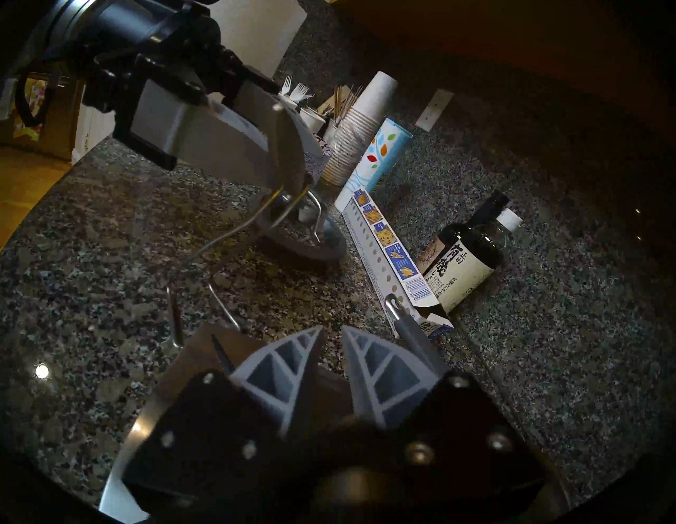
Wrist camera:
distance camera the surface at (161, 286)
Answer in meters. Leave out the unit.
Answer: 0.22
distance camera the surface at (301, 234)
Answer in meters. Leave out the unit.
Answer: 0.36
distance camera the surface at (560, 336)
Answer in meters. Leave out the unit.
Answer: 0.31
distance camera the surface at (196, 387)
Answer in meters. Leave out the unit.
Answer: 0.07
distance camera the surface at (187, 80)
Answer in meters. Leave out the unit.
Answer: 0.09
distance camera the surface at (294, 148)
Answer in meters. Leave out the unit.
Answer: 0.12
